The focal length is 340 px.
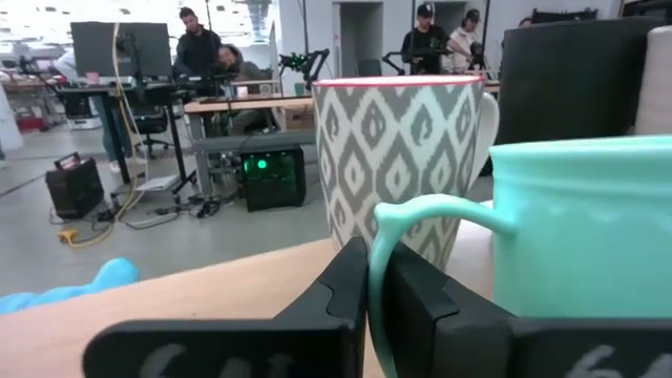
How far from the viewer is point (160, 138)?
3.462 m

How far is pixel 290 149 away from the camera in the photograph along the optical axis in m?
2.659

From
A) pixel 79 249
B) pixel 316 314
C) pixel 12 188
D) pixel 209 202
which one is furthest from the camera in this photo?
pixel 12 188

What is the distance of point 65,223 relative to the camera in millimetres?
2624

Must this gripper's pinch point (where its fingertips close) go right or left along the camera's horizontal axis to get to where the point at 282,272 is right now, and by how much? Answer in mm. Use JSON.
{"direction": "left", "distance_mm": 43}

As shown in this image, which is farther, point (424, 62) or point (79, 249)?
point (424, 62)

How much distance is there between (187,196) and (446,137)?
3111 mm

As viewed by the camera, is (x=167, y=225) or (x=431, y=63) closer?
(x=167, y=225)

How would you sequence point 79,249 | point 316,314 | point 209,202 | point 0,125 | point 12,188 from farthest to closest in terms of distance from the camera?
1. point 0,125
2. point 12,188
3. point 209,202
4. point 79,249
5. point 316,314

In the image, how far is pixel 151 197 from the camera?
2.983m

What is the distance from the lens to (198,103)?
2634 millimetres

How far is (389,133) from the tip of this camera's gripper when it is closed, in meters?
0.057

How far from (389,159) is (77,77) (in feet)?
10.678

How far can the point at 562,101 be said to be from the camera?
0.183m

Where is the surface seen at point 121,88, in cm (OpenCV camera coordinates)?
(-161.1, -76.5, 248.8)

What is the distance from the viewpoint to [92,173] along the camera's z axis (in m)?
2.816

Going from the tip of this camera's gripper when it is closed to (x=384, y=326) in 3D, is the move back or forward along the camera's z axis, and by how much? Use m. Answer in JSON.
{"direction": "back", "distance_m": 0.018}

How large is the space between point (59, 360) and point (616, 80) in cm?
28.9

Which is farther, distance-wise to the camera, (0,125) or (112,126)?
(0,125)

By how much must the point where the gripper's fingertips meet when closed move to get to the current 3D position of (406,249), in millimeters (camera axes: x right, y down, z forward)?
(8, -3, -16)

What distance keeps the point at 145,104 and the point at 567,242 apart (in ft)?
10.204

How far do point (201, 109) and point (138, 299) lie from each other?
8.674ft

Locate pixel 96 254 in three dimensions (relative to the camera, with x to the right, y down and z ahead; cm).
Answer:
(-155.9, 40.0, 215.7)

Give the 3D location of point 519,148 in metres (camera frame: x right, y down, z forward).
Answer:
(0.050, -0.012, 0.094)

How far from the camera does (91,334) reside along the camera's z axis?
0.517 ft

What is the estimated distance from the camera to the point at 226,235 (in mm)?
2322
